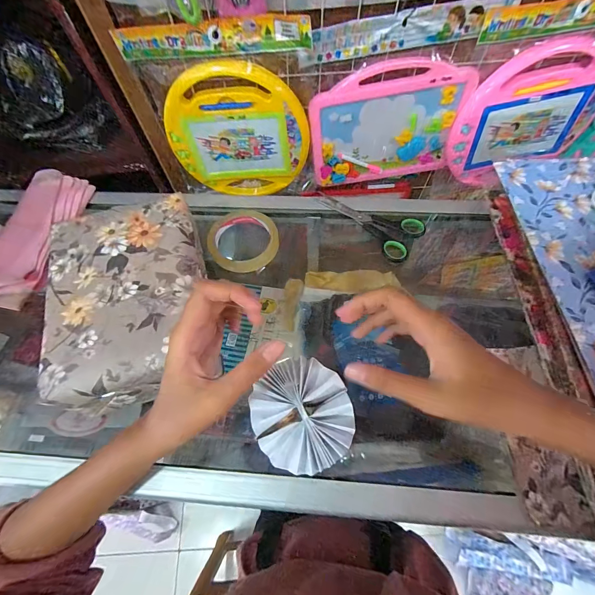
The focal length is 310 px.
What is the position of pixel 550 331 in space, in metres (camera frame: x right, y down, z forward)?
(0.278, 0.037, 0.336)

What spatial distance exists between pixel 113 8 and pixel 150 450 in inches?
23.85

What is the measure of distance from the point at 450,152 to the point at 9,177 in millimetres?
1014

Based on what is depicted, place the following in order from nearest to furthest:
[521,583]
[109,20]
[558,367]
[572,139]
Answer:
[558,367] < [109,20] < [572,139] < [521,583]

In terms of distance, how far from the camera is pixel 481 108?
0.57 meters

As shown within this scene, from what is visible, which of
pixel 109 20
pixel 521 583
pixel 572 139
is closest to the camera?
pixel 109 20

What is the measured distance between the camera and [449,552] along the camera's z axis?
1011 mm

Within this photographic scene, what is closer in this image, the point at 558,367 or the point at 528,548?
the point at 558,367

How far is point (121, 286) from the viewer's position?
30.4 cm

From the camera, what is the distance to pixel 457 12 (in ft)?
1.54

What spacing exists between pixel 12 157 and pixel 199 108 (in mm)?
513

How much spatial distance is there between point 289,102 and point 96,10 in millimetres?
313

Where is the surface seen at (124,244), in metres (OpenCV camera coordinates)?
(-0.186, -0.057, 0.330)

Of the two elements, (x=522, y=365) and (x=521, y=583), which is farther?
(x=521, y=583)

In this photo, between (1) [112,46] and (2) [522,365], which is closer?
(2) [522,365]

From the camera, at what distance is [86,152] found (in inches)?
29.39

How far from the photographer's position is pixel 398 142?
25.46 inches

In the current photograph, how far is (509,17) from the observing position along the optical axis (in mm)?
466

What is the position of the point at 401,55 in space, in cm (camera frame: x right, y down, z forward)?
(17.5, -40.8, 51.5)

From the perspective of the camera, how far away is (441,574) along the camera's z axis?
0.38m

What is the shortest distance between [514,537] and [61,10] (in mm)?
1708

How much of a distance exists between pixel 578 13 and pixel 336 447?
723mm

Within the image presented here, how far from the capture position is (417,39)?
493 millimetres
